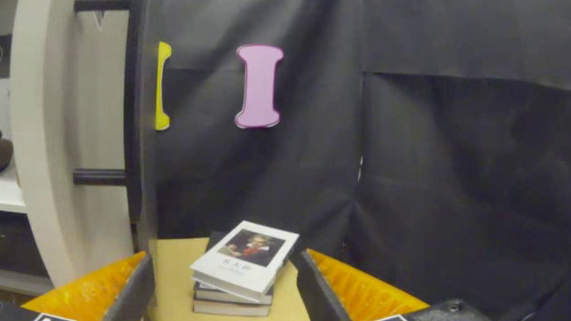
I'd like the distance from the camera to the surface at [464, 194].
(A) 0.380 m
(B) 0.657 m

(B)

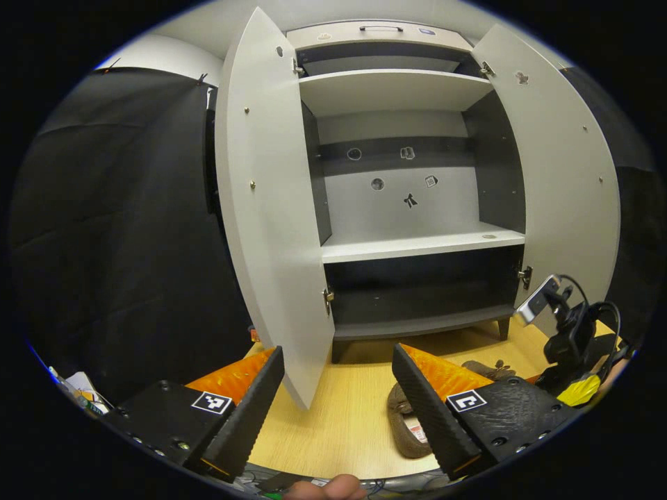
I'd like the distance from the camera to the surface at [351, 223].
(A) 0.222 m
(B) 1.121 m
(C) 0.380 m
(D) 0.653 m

(D)

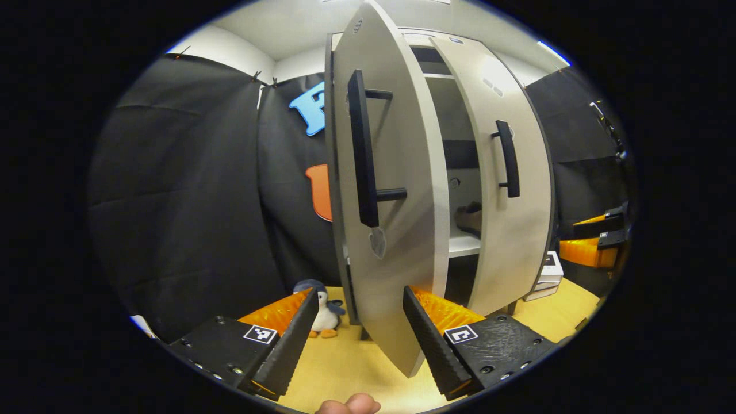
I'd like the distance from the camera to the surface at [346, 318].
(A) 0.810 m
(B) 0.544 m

(B)

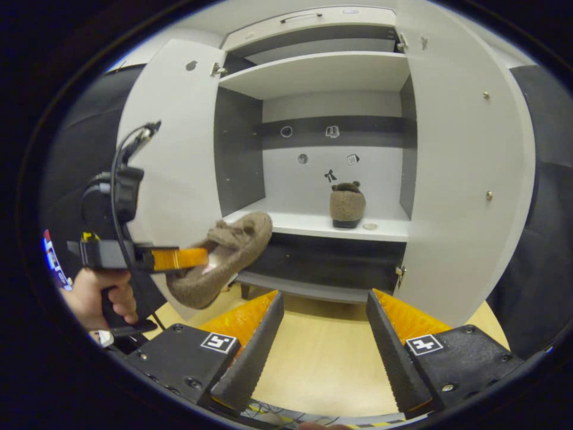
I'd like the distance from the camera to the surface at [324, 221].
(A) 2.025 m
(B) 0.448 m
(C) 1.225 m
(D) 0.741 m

(B)

